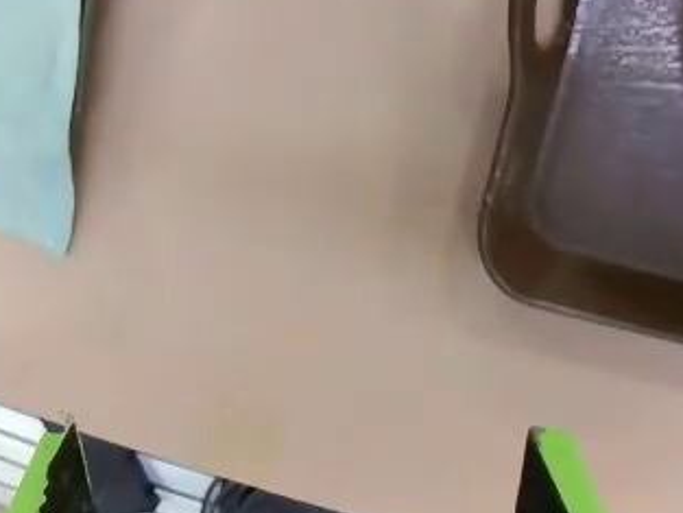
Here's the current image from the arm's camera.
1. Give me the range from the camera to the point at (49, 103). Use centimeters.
33.0 cm.
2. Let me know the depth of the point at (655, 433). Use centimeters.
36.6 cm.
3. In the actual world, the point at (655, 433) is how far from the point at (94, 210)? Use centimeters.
29.6 cm.
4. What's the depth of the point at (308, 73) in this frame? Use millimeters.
329 mm.
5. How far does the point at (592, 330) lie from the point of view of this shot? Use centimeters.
35.2 cm.
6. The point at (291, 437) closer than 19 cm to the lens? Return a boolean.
False
